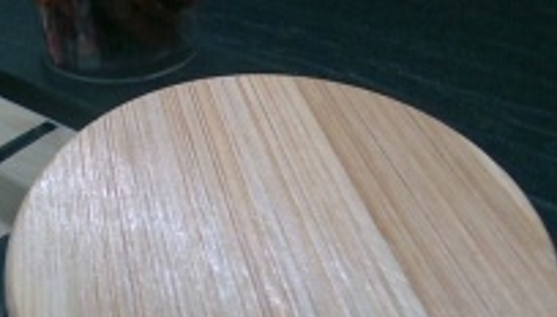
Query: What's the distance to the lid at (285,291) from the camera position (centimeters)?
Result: 6.6
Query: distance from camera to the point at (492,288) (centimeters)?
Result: 7.0
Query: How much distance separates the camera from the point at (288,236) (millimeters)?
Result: 73
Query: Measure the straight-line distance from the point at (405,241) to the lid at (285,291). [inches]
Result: 0.7
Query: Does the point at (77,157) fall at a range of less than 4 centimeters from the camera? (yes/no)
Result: no
